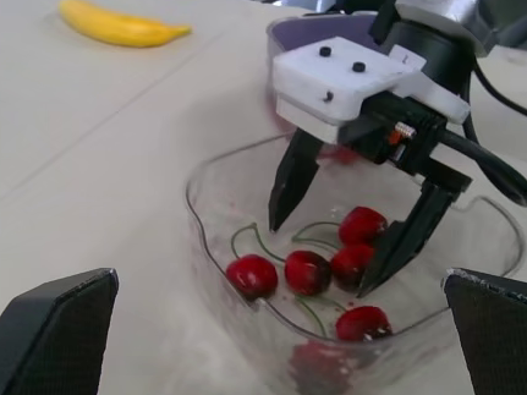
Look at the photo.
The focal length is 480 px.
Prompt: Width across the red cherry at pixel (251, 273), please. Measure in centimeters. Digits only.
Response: 2.9

